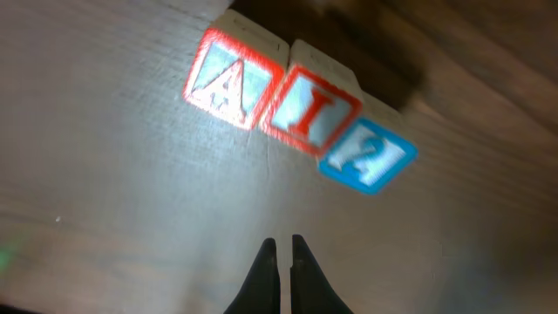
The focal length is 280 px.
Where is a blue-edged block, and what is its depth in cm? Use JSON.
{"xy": [370, 153], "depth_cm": 11.1}
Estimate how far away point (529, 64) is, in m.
0.116
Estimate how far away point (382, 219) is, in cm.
17.9
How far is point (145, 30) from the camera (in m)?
0.119
